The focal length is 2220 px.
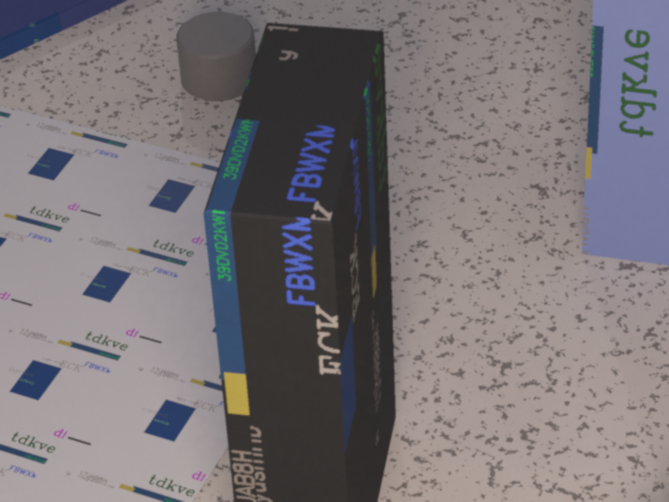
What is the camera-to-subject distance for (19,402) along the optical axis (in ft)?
2.708

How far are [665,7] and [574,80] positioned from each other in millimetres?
172

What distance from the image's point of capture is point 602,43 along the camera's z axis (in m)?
0.803

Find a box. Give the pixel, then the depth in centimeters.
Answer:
(306, 270), 64.2 centimeters

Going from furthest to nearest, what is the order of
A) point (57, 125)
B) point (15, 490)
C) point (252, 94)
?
1. point (57, 125)
2. point (15, 490)
3. point (252, 94)

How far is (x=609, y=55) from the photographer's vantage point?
806 mm

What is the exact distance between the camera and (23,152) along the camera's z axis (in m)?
0.934

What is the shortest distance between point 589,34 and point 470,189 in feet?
0.385

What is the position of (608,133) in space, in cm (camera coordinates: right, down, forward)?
(10.2, -4.4, 83.0)

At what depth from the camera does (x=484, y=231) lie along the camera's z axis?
887mm

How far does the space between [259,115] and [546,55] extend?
1.081 ft

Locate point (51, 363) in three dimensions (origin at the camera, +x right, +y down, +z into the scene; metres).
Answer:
(-0.107, 0.043, 0.840)

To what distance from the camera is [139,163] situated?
926 mm

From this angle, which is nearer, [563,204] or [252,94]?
[252,94]

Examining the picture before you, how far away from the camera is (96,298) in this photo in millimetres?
866

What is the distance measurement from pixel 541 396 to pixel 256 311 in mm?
193

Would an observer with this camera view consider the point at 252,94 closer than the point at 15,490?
Yes

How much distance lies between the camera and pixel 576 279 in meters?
0.864
